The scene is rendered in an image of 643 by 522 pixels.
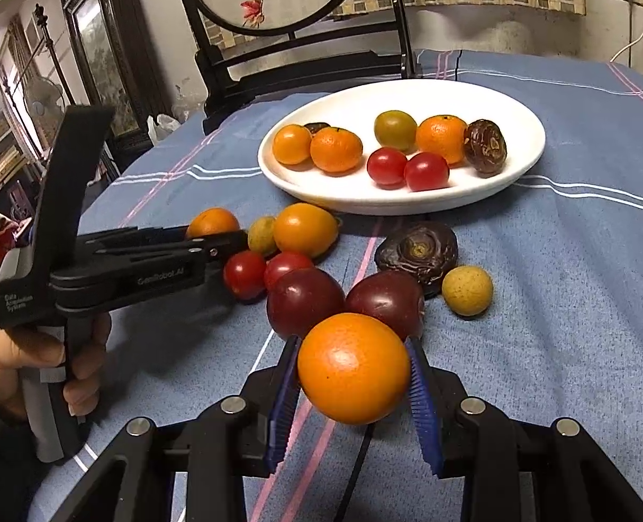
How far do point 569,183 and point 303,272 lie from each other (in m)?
0.213

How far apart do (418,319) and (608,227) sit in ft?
0.523

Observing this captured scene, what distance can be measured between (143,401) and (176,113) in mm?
1706

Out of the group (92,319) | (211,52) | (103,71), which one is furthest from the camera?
(103,71)

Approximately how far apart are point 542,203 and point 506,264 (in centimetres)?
6.9

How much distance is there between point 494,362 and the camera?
0.430 feet

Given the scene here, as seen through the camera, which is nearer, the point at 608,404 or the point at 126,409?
the point at 608,404

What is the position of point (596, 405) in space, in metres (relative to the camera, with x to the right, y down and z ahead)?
(0.120, 0.066, 0.095)

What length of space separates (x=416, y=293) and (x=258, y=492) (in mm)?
116

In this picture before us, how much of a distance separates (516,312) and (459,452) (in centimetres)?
10.7

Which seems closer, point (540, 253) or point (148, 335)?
point (540, 253)

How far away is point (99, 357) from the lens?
0.519ft

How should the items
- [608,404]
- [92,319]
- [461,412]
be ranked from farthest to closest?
[92,319] > [608,404] > [461,412]

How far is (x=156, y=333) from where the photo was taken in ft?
0.687

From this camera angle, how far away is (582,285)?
137 millimetres

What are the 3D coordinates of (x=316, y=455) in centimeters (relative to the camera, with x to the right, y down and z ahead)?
(-0.4, 8.7, 12.7)

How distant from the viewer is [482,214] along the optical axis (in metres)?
0.198

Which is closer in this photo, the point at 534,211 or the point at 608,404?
the point at 608,404

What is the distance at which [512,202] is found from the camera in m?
0.199

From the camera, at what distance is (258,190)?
30.0 cm

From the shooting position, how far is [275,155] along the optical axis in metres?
0.276

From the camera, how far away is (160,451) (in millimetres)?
65

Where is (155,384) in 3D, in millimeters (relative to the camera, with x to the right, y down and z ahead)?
(-107, 77, 177)
